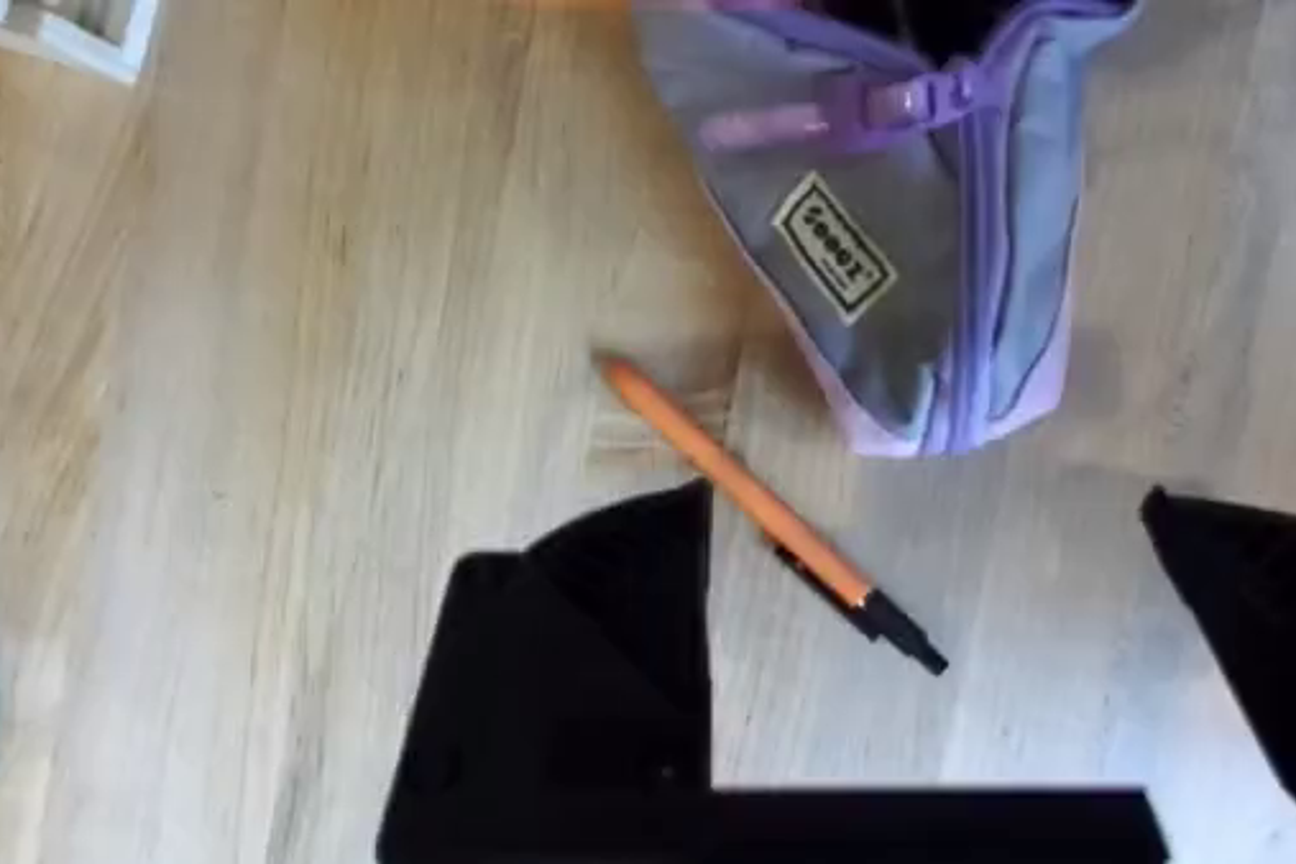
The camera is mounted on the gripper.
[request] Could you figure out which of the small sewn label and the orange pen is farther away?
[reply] orange pen
